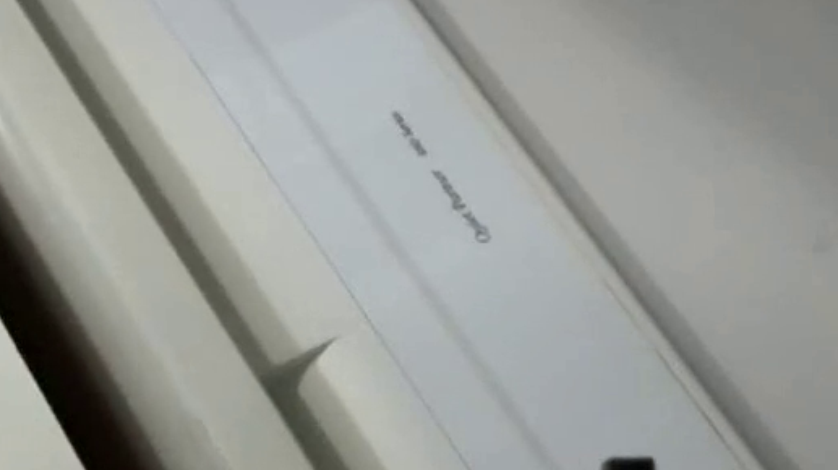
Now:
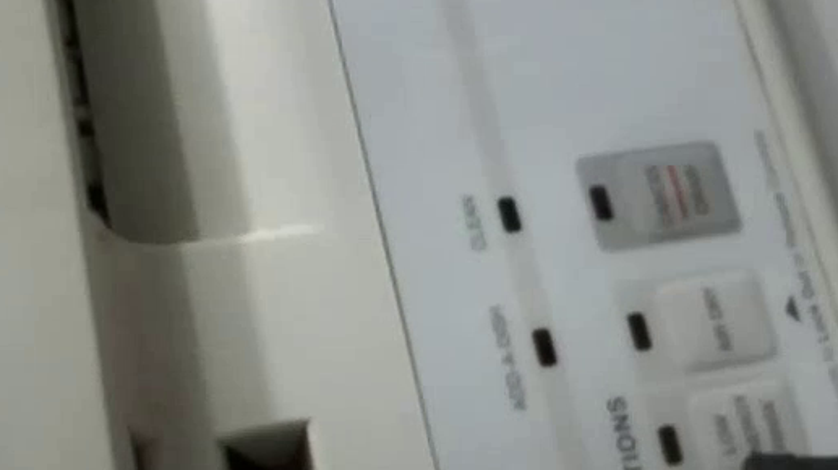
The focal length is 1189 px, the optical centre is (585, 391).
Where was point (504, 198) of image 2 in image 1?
out of view
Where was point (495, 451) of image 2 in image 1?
out of view
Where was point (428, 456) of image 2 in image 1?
out of view
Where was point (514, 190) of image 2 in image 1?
out of view
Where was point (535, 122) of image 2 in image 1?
out of view
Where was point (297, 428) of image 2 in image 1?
out of view
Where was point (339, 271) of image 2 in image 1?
out of view
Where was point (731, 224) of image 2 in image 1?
out of view
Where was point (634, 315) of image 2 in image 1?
out of view
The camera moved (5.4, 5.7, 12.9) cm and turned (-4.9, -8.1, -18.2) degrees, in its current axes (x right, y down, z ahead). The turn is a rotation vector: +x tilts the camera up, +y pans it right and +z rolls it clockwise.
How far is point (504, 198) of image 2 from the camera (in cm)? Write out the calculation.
Match in image 1: out of view, so can't triangulate
Estimated depth ≈ 18.4 cm
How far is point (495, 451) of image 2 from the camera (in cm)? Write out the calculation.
Match in image 1: out of view, so can't triangulate
Estimated depth ≈ 17.0 cm
